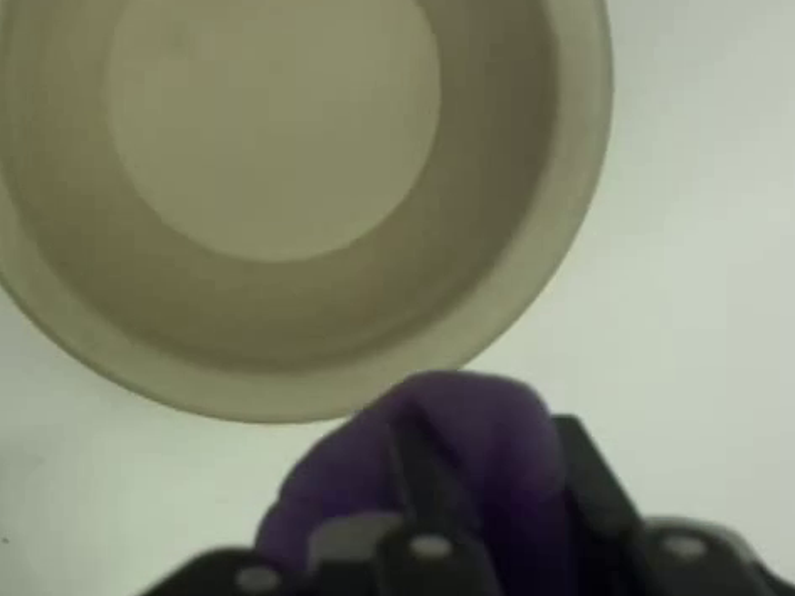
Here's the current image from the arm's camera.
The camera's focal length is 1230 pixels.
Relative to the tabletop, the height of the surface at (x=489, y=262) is 3.5 cm.
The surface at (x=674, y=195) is 0.0 cm above the tabletop.
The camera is 33.0 cm above the tabletop.
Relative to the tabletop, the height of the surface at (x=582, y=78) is 3.4 cm.
